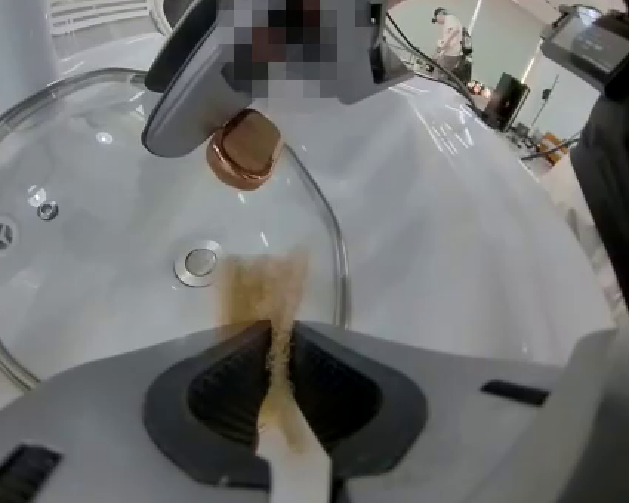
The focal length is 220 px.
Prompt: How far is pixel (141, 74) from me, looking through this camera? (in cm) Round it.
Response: 13 cm

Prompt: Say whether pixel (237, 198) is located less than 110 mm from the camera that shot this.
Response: No

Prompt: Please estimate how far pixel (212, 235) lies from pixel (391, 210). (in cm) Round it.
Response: 20 cm

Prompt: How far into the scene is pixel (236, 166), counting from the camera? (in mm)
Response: 93 mm

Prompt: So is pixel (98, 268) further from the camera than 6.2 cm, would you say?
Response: Yes

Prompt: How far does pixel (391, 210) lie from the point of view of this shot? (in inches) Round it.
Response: 9 in

